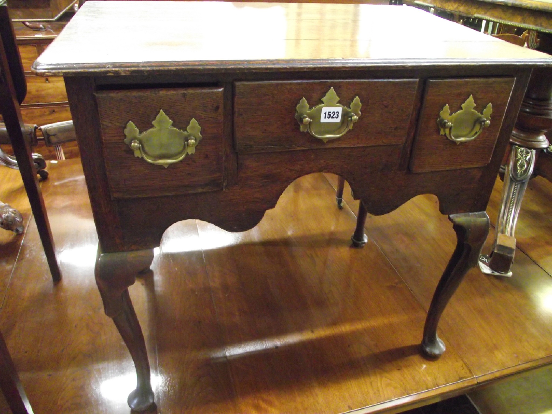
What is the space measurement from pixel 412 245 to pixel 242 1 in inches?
40.6

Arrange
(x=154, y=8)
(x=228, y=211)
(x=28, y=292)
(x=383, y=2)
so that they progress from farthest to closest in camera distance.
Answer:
(x=383, y=2), (x=28, y=292), (x=154, y=8), (x=228, y=211)

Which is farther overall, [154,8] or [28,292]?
[28,292]

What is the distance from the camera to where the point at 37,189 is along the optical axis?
987mm

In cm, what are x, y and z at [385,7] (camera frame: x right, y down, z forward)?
(26, -48, 106)

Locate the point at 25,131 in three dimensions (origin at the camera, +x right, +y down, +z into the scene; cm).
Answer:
(-54, -16, 95)

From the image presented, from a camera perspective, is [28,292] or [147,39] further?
[28,292]

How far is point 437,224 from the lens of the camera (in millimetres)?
1448

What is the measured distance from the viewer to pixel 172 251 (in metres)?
1.26

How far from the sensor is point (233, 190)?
2.23ft

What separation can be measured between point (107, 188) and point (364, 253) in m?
0.85

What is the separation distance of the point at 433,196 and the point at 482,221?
32.8 inches

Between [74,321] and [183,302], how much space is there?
249 millimetres

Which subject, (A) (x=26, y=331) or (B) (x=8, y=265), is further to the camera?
(B) (x=8, y=265)

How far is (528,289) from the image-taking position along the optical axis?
3.90 ft

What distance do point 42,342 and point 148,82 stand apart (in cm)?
69

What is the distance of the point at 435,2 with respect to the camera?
1.28 metres

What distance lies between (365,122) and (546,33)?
0.78m

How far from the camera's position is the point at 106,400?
2.81 ft

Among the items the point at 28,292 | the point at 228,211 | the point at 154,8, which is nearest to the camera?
the point at 228,211

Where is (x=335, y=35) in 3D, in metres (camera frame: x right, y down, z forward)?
(0.10, -0.30, 0.77)

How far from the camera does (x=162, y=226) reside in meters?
0.68

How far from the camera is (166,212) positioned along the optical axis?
2.19ft
